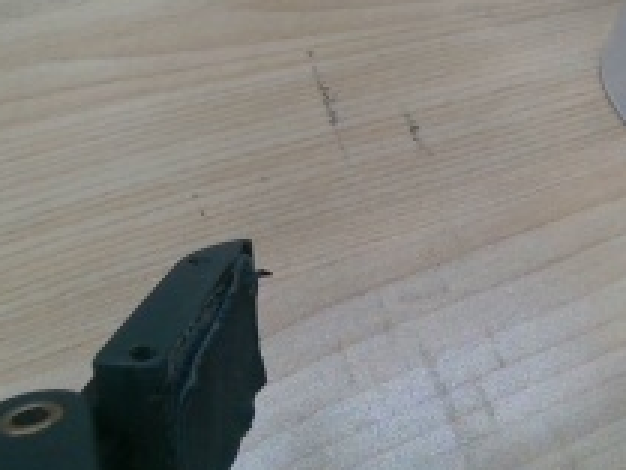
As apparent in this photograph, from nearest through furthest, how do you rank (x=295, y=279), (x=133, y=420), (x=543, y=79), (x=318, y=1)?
(x=133, y=420) → (x=295, y=279) → (x=543, y=79) → (x=318, y=1)

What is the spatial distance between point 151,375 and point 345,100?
5.43 inches

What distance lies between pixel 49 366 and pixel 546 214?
0.432 ft

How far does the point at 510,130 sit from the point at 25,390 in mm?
143

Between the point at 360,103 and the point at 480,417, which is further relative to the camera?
the point at 360,103

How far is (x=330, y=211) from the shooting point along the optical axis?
0.577 feet

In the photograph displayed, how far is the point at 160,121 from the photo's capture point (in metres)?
0.194

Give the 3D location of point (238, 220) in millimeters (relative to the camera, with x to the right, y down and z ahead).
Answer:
(-19, -4, 177)

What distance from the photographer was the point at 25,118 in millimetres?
198

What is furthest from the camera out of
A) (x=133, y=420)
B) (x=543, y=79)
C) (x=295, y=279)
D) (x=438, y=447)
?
(x=543, y=79)

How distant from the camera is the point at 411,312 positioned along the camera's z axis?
16.0 cm

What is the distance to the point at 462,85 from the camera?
19.1 cm

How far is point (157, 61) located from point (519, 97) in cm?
11.0

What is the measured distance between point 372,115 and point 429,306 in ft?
0.201

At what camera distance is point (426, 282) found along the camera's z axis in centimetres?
16.4

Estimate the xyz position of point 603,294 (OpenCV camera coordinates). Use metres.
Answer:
(0.074, 0.015, 0.158)

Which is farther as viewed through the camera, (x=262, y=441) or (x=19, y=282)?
(x=19, y=282)

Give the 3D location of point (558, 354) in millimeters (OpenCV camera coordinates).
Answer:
(60, 29, 152)

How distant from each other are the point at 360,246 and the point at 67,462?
116mm

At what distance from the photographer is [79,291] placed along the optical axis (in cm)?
17.1

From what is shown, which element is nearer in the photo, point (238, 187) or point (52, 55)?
point (238, 187)

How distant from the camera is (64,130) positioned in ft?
0.639

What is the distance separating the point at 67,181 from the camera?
0.187 metres
